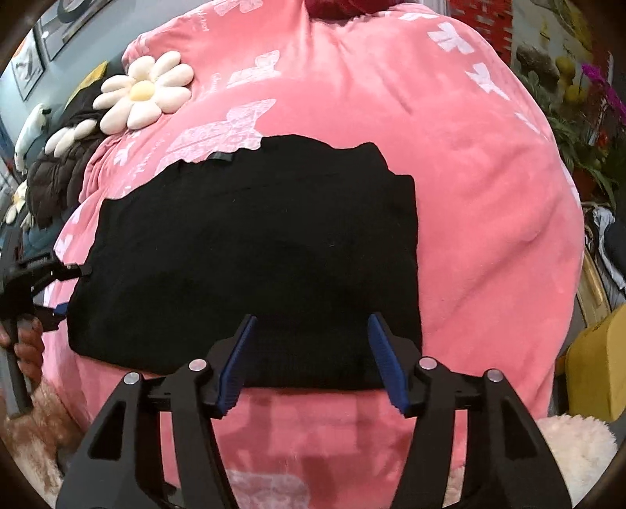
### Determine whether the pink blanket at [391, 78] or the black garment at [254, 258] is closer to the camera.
black garment

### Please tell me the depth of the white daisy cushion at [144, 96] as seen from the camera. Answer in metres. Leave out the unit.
0.693

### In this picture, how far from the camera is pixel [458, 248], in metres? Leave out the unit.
0.202

